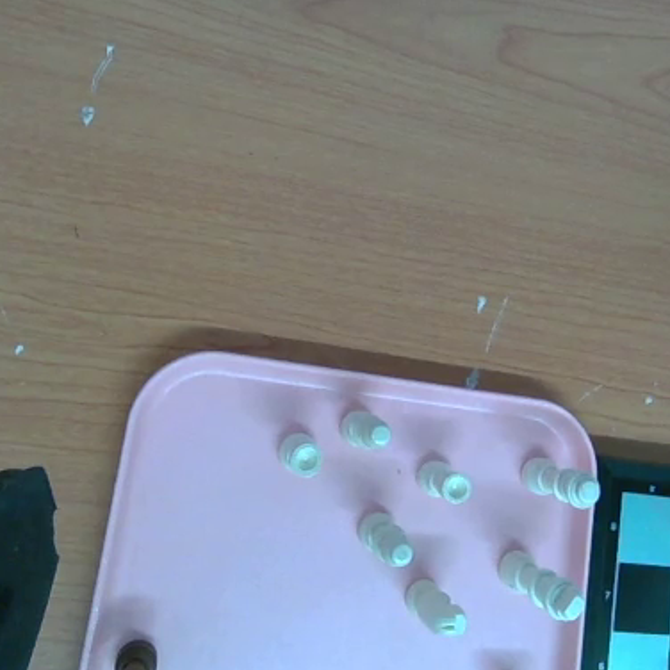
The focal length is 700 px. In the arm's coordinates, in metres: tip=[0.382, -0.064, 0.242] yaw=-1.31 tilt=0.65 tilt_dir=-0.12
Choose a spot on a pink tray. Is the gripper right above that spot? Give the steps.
Pink tray: at (237, 563)
Going straight down, the gripper lands at: (237, 417)
Offset right in the image ≈ 0.002 m
Offset up in the image ≈ -0.064 m
Image right, in the arm's axes = (cos(yaw), sin(yaw)) = (cos(-1.31), sin(-1.31)) = (0.258, -0.966)
Image up, in the arm's axes = (-sin(yaw), cos(yaw)) = (0.966, 0.258)
Move = offset right × image right + offset up × image up = 0.002 × (0.258, -0.966) + (-0.064) × (0.966, 0.258) = (-0.061, -0.018) m
New position = tip + move = (0.382, -0.064) + (-0.061, -0.018) = (0.321, -0.082) m
Distance to move = √((-0.061)² + (-0.018)²) = 0.064 m
Lined up (within 0.02 m)? 0.064 ≥ 0.02, so no
